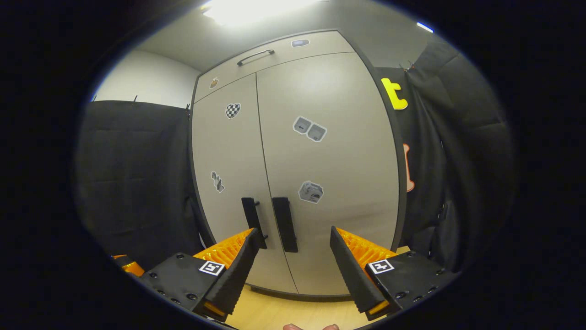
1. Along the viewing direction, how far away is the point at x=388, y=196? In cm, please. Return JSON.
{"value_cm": 22.4}
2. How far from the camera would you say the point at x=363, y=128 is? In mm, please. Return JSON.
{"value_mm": 231}
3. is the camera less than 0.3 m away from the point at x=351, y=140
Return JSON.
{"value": true}
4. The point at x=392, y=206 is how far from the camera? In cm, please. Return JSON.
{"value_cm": 22.2}
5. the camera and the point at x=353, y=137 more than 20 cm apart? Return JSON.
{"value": true}
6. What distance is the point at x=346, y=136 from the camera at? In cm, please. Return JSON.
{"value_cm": 24.2}
